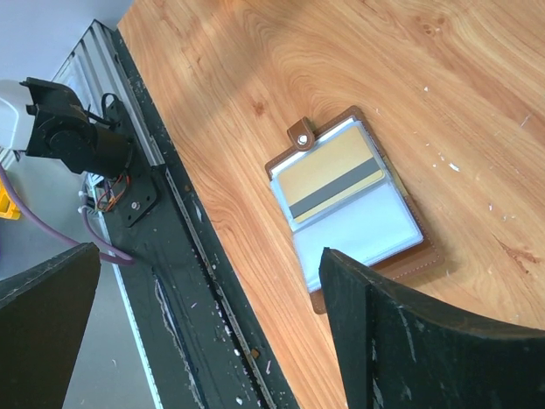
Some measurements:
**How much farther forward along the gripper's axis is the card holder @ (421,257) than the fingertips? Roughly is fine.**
6 cm

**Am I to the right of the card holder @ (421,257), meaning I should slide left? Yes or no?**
no

